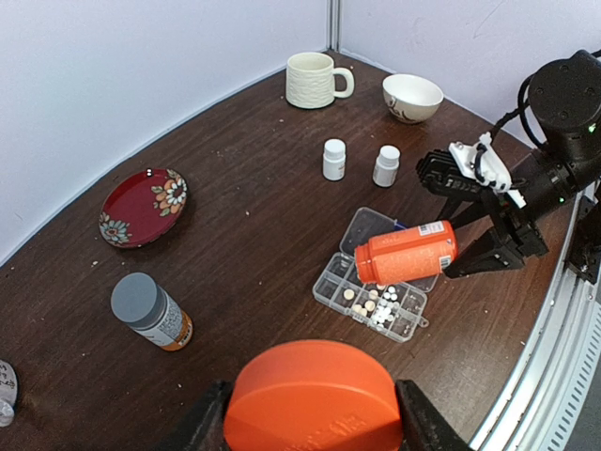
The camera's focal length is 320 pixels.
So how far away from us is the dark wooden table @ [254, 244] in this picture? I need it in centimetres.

Around 42.0 centimetres.

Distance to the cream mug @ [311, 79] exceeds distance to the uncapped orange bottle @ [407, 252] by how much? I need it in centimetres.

Around 24.3 centimetres.

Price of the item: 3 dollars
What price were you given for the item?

3 dollars

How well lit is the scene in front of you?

Brightly and evenly lit

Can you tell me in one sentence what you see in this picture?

A black robot gripper holds an orange bottle over a clear compartment box with small pills on a dark wooden table, with a mug, a bowl, a plate and several bottles around it.

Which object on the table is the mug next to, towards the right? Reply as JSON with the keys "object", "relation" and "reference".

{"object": "mug", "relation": "next to", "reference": "white bowl"}

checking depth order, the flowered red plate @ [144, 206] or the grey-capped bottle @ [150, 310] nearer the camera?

The grey-capped bottle.

